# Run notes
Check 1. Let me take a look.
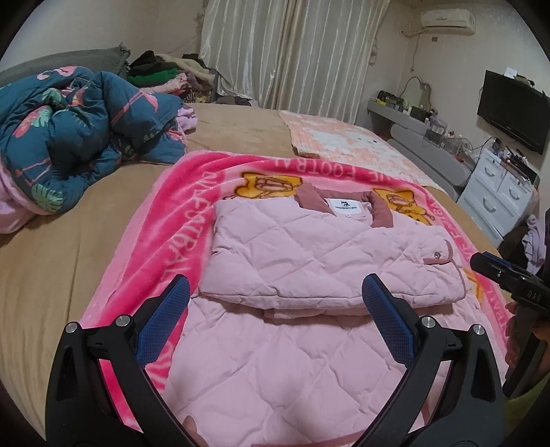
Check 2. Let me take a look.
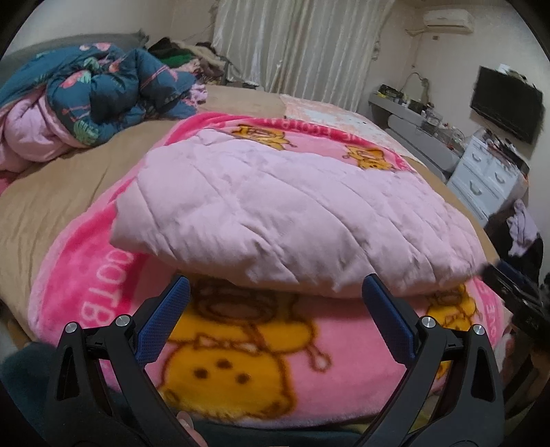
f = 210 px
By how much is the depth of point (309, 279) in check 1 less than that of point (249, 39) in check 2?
170.1 centimeters
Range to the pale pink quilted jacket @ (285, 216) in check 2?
Approx. 20.1 centimeters
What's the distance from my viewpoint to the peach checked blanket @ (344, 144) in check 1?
Approx. 97.9 centimeters
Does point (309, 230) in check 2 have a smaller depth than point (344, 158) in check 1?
Yes
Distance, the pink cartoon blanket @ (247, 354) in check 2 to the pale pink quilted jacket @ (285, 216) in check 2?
Approx. 14.9 centimeters
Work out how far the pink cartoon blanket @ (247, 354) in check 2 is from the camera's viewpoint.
Approx. 18.8 centimeters
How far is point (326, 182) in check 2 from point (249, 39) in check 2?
Approx. 280.9 centimeters
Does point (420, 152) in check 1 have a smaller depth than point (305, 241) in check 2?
No
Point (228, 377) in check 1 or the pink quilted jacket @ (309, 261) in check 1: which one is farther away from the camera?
The pink quilted jacket @ (309, 261) in check 1
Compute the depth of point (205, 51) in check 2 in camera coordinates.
Approx. 177.3 centimeters
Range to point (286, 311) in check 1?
Approx. 23.2 centimeters
